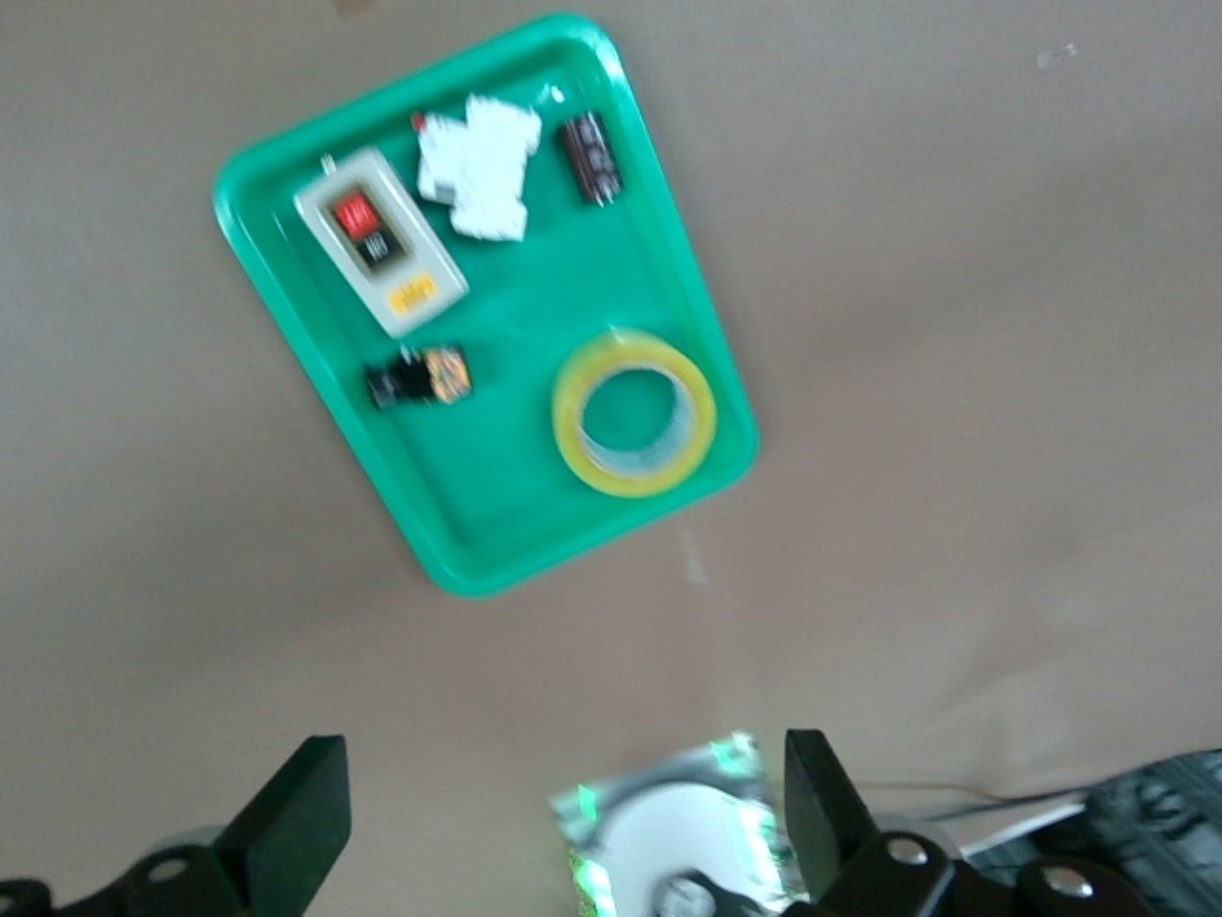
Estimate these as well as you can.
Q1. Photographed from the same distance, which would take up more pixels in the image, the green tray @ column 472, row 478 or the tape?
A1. The green tray.

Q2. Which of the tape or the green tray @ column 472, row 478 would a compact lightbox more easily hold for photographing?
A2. The tape.

